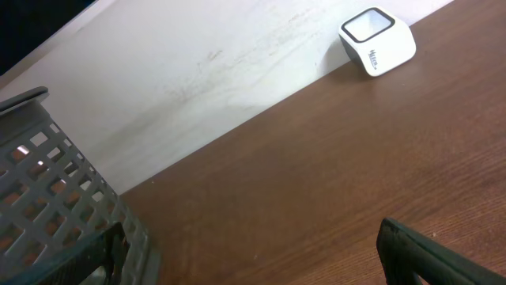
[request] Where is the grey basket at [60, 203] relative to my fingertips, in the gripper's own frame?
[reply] 193 millimeters to the left / 93 millimeters down / 130 millimeters forward
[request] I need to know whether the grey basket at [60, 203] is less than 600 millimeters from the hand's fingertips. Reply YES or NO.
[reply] YES
